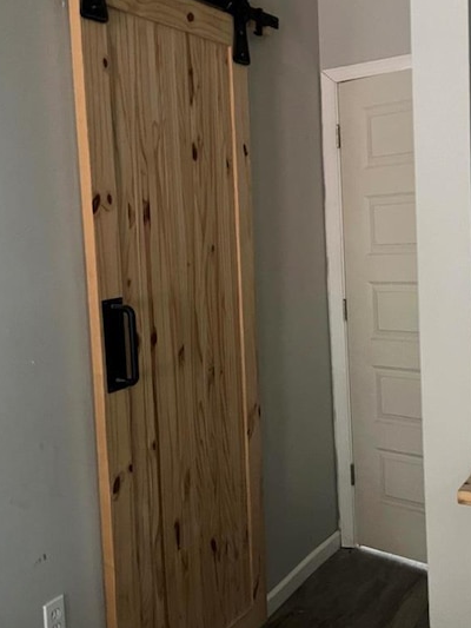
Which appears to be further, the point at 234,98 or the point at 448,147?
the point at 234,98

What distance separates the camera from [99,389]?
6.51ft

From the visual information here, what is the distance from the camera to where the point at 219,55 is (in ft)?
8.17

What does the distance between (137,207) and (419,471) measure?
189 centimetres

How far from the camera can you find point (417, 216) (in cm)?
143

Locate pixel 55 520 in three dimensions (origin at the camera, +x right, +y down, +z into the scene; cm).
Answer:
(-47, 54, 191)

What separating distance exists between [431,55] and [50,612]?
5.19 ft

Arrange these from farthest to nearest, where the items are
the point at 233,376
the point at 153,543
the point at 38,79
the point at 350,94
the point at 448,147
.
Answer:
the point at 350,94
the point at 233,376
the point at 153,543
the point at 38,79
the point at 448,147

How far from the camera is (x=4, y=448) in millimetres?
1763

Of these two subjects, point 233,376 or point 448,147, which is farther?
point 233,376

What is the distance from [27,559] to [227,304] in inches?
43.0

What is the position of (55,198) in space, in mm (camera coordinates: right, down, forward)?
(-464, -298, 1890)

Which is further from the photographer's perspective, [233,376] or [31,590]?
[233,376]

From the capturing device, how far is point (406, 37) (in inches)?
122

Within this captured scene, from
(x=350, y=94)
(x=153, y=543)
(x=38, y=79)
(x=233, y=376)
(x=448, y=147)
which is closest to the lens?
(x=448, y=147)

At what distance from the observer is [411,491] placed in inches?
130

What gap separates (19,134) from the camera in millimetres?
1785

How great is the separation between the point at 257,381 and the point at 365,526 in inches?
46.0

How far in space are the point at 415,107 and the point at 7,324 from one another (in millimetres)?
1041

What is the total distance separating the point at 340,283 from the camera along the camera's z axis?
11.2ft

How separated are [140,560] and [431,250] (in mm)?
1289

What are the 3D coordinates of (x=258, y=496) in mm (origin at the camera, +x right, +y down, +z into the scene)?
(84, 678, 2763)

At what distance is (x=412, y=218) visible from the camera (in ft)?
10.4
